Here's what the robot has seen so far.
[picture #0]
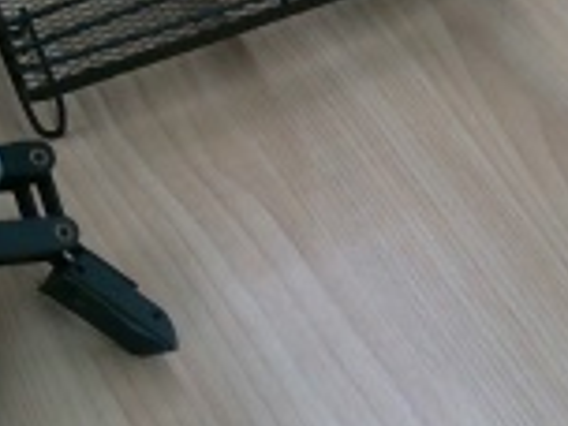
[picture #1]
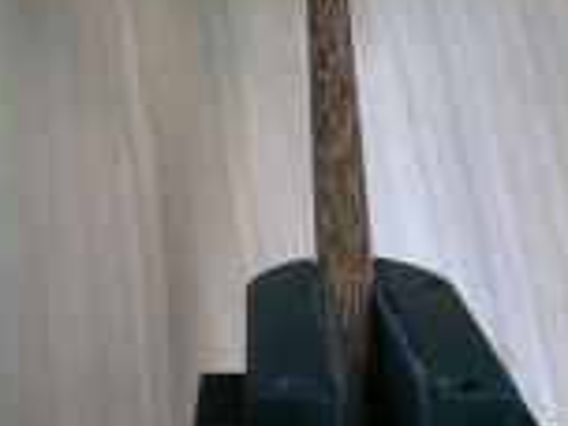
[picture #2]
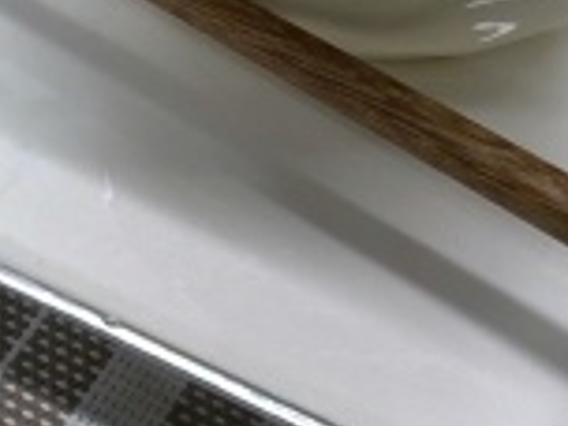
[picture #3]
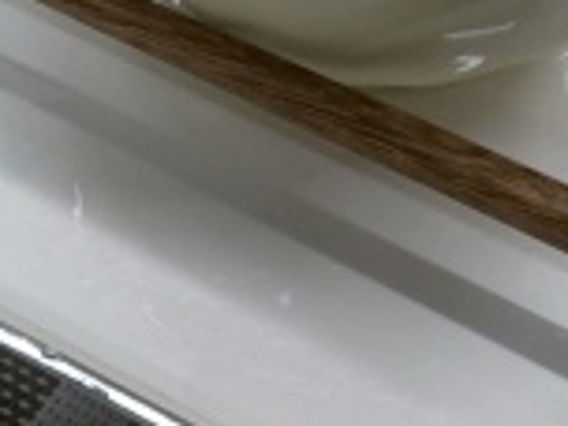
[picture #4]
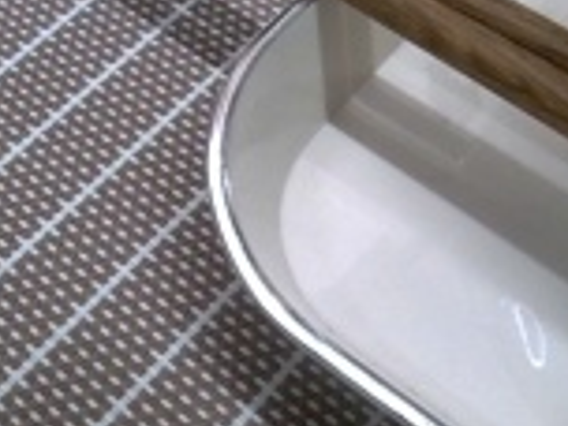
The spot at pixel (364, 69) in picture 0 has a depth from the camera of 0.319 m.
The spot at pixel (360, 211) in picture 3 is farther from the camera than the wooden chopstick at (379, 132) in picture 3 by 0.020 m.
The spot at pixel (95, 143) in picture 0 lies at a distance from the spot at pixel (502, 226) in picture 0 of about 0.151 m.
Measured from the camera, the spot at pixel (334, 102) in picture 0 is 0.310 m away.
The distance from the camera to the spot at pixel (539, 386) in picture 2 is 0.110 m.
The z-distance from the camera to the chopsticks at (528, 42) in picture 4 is 0.100 m.
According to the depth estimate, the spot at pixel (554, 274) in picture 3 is 0.122 m from the camera.
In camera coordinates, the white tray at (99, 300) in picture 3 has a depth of 0.114 m.
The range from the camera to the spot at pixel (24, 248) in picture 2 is 0.118 m.
